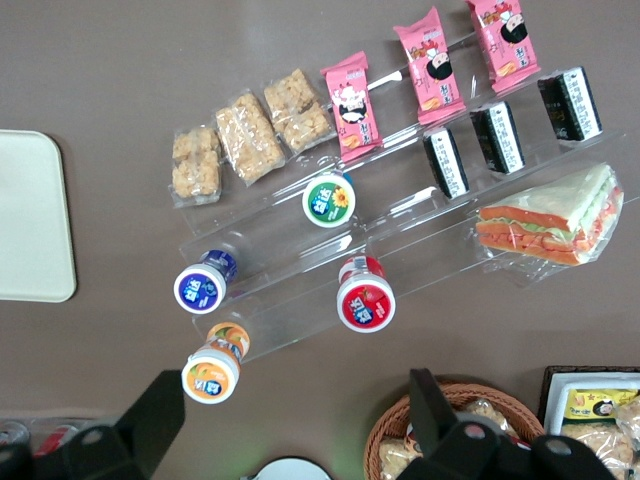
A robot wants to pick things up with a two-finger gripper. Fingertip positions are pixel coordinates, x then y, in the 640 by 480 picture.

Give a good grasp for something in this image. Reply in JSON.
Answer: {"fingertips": [[296, 192], [363, 203]]}

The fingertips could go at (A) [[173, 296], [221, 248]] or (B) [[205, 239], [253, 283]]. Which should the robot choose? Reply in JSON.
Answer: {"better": "A", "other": "slips"}

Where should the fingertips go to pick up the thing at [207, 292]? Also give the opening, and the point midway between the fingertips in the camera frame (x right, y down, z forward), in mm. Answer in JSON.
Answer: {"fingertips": [[182, 260], [231, 303]], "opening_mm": 76, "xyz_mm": [-139, 50, 458]}

